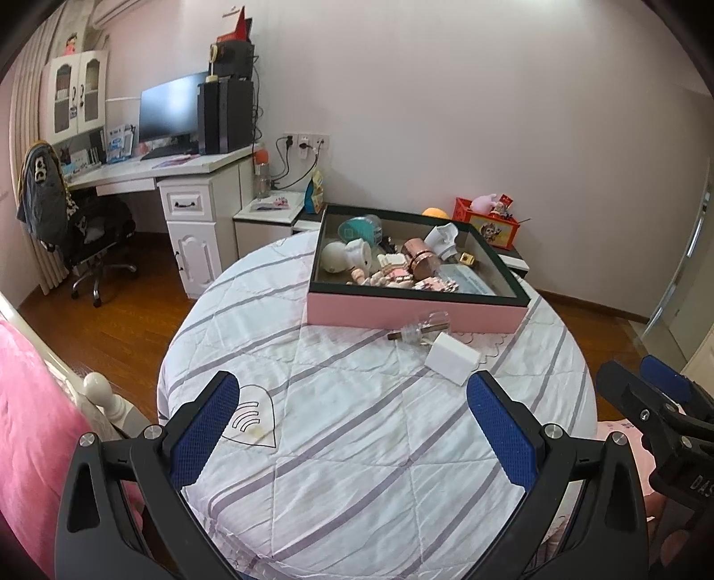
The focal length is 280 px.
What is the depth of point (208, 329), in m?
0.282
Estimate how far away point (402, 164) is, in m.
1.312
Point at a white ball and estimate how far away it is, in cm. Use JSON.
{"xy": [333, 258], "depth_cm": 36.5}
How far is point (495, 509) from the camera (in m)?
0.151
